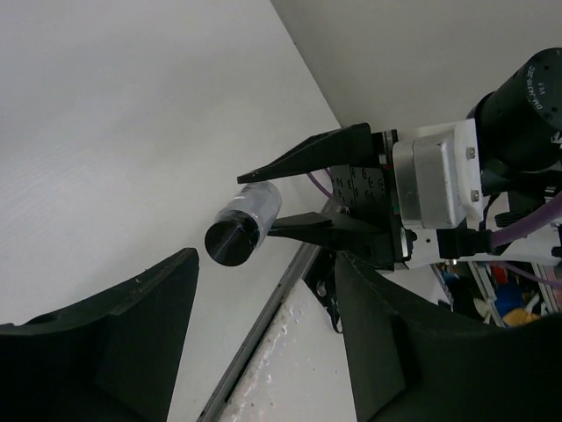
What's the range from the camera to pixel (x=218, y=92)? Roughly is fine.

50 centimeters.

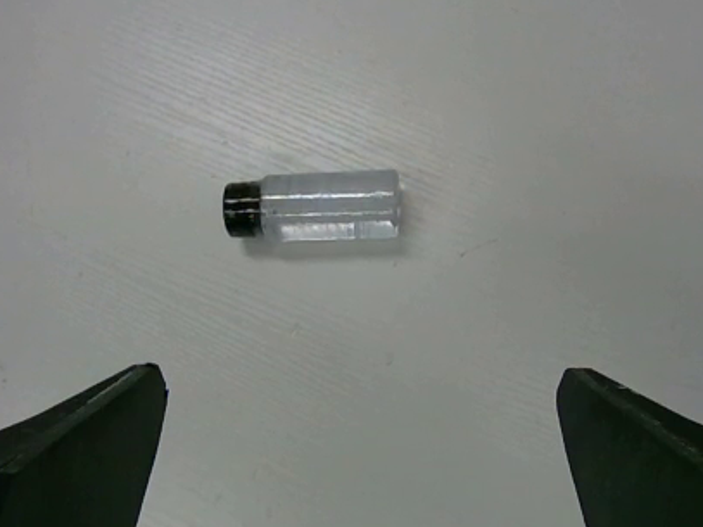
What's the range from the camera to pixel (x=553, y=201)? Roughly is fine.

36 centimeters.

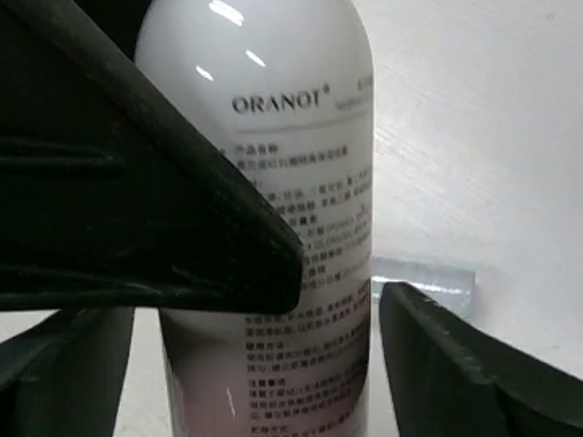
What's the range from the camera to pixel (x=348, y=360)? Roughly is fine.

12 centimeters.

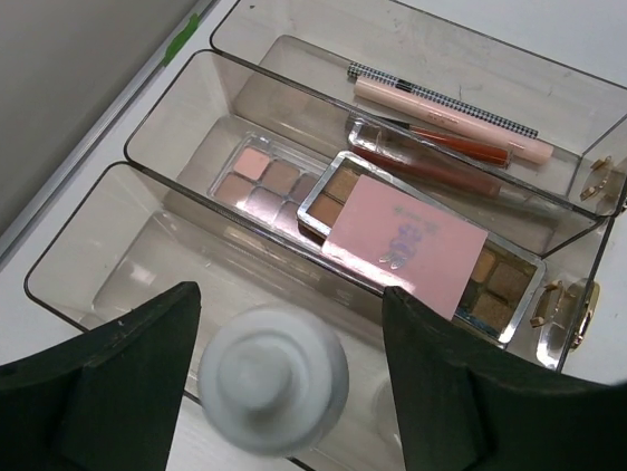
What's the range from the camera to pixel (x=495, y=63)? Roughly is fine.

25 centimeters.

